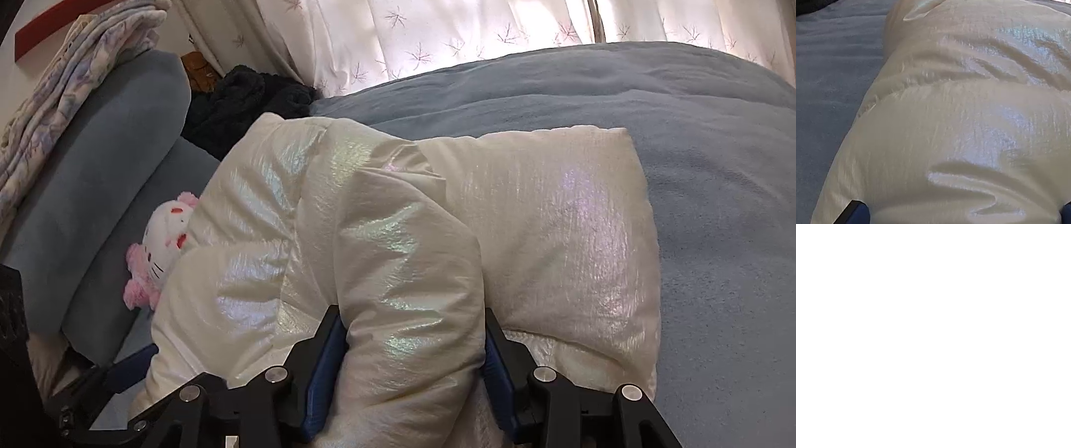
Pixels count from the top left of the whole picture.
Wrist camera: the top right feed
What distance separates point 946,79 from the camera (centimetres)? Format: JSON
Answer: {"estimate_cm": 13.4}
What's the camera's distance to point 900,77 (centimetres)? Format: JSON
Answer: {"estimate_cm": 14.2}
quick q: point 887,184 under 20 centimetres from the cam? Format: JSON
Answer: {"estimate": true}
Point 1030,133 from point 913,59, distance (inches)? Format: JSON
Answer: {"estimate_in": 3.3}
